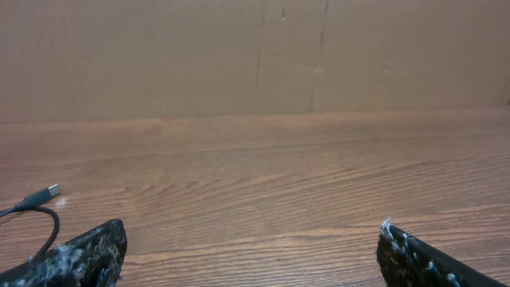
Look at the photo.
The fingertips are 0.173m off the table.
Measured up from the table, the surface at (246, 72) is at 0.101m.
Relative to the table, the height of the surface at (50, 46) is 0.153m.
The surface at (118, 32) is 0.180m above the table.
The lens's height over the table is 0.249m.
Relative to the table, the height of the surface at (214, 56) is 0.136m.
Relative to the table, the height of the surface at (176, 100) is 0.040m.
